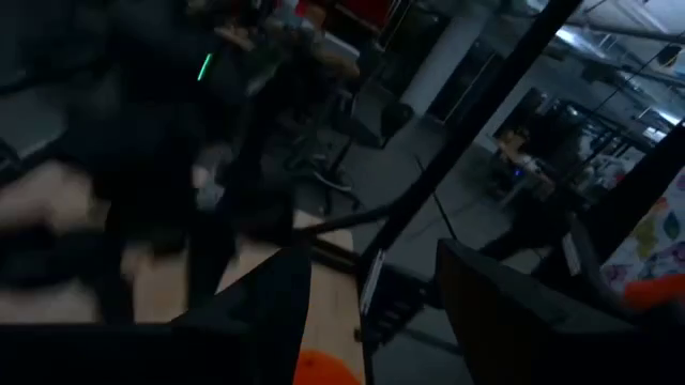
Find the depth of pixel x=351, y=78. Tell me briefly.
Looking through the camera, pixel x=351, y=78 is about 10 ft away.

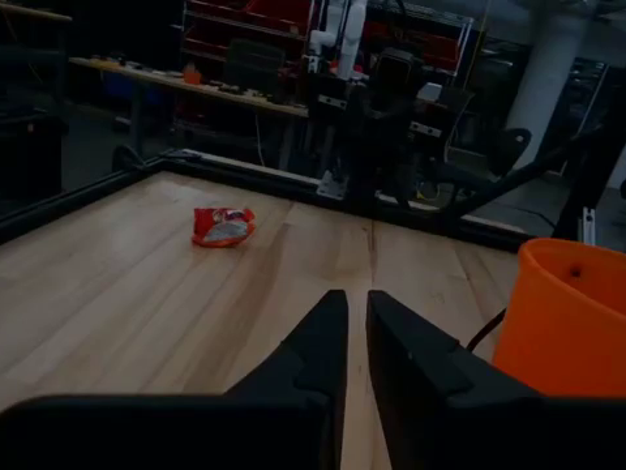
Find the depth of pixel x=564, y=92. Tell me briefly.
Looking through the camera, pixel x=564, y=92 is about 15 ft away.

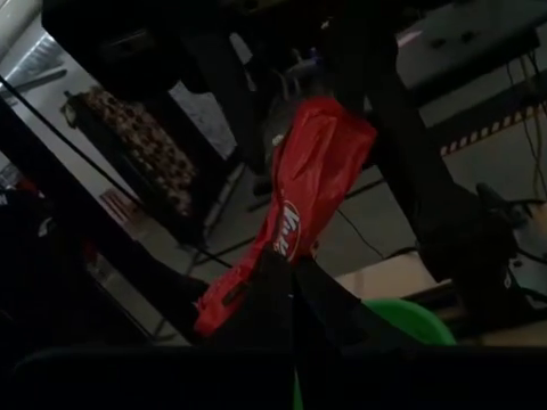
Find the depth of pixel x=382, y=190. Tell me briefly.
Looking through the camera, pixel x=382, y=190 is about 9 ft away.

